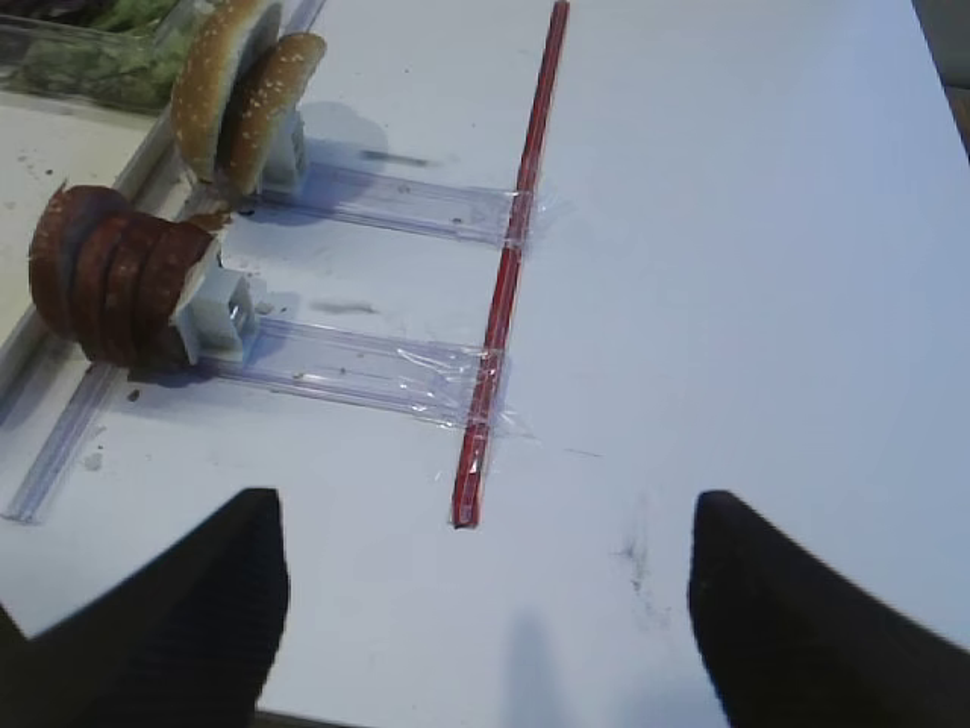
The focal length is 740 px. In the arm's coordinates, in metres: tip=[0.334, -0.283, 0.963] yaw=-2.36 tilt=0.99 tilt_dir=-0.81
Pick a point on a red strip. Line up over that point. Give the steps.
Red strip: pixel (466, 499)
Going straight down, the gripper lands at: (462, 717)
Offset right in the picture ~ 0.000 m
Offset up in the picture ~ 0.079 m
Picture right, in the arm's axes = (cos(yaw), sin(yaw)) = (cos(-2.36), sin(-2.36)) = (-0.710, -0.704)
Picture up, in the arm's axes = (-sin(yaw), cos(yaw)) = (0.704, -0.710)
Move = offset right * picture right + offset up * picture up = 0.000 * (-0.710, -0.704) + 0.079 * (0.704, -0.710) = (0.056, -0.056) m
Goal = tip + move = (0.334, -0.283) + (0.056, -0.056) = (0.390, -0.339) m
Length of the move = sqrt(0.056**2 + (-0.056)**2) = 0.079 m
Lined up before the move (within 0.02 m)? 0.079 >= 0.02, so no
